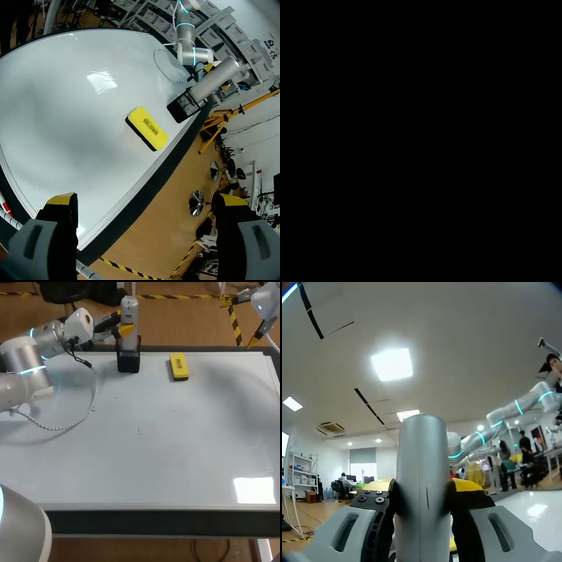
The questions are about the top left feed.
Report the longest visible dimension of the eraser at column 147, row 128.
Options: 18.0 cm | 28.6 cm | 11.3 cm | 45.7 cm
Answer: 11.3 cm
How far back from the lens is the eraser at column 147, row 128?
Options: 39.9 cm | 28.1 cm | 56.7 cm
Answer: 28.1 cm
